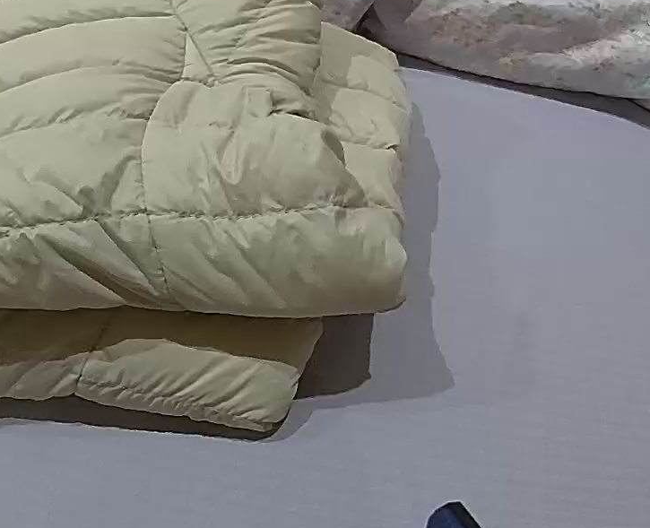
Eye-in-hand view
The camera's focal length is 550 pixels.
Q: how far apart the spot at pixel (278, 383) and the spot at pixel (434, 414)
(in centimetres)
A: 7.2 cm.
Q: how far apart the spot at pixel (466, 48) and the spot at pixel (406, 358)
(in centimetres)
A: 28.9 cm.
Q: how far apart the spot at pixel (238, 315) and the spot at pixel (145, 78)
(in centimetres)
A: 11.6 cm.
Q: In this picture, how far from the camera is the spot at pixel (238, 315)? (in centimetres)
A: 19.5 cm.
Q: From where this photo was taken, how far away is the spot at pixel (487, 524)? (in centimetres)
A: 20.0 cm.
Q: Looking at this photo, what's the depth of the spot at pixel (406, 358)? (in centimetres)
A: 25.2 cm.
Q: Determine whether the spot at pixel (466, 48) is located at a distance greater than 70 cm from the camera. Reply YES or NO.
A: NO.
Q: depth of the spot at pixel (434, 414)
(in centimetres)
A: 23.3 cm.
